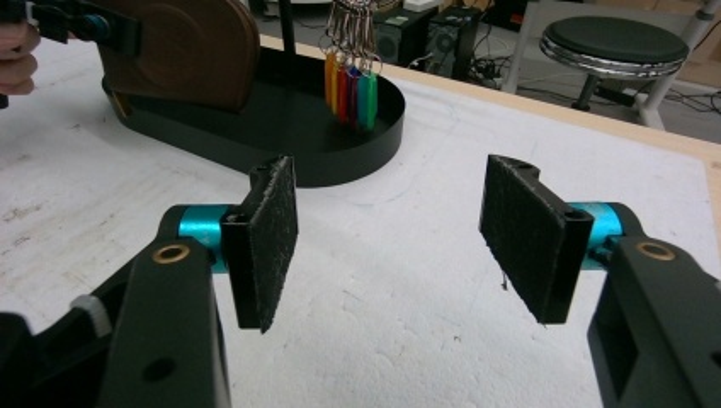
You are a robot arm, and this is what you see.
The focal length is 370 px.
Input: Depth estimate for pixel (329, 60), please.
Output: 29.5 cm
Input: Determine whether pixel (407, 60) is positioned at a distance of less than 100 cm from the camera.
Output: no
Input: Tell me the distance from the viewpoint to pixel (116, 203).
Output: 25.8 cm
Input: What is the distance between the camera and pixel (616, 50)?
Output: 82.1 cm
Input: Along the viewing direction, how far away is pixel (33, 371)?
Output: 5.5 cm
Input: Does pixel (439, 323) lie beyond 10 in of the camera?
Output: no
